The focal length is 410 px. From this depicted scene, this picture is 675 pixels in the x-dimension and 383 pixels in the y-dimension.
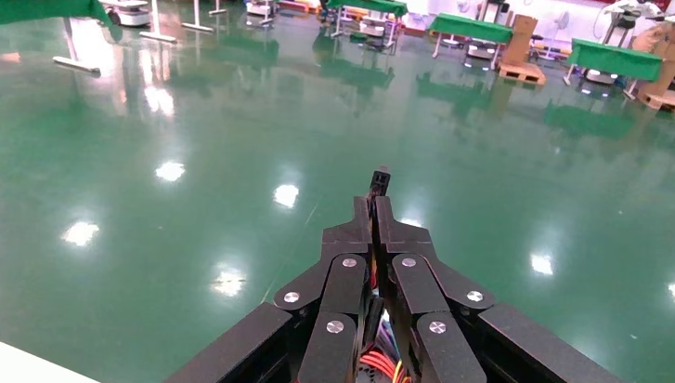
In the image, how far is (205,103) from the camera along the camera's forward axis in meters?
3.429

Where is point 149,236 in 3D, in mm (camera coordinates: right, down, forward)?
(-898, 217, 1945)

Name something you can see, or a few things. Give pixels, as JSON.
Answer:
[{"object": "black plug", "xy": [379, 176]}]

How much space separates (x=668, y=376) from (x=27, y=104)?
407.6cm

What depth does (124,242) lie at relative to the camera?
1.893 meters

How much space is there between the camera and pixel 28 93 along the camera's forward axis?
10.162ft

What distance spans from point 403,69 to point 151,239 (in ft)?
13.706

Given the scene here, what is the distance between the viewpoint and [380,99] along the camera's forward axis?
409.6cm

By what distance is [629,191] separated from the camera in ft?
9.996

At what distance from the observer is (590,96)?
5.410 meters

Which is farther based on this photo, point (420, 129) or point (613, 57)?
point (613, 57)

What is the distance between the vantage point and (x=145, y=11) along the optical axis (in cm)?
550.1

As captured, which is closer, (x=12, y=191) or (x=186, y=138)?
(x=12, y=191)

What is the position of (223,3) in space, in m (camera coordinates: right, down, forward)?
(-2.109, -3.472, 7.610)

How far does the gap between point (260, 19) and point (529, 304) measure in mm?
6437

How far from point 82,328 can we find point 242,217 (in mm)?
877

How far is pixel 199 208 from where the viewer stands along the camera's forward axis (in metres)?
2.178
